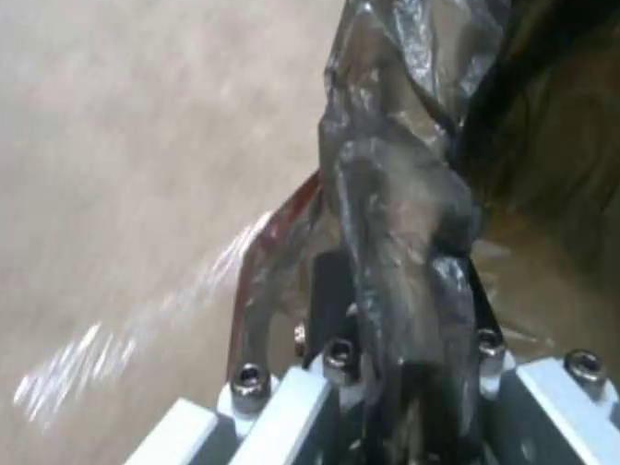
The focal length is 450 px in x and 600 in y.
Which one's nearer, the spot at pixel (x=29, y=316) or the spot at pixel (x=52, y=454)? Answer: the spot at pixel (x=52, y=454)
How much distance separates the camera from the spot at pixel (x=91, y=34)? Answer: ~628 mm
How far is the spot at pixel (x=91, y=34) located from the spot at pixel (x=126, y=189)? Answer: ~232 mm
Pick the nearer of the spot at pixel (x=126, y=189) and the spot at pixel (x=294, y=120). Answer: the spot at pixel (x=126, y=189)
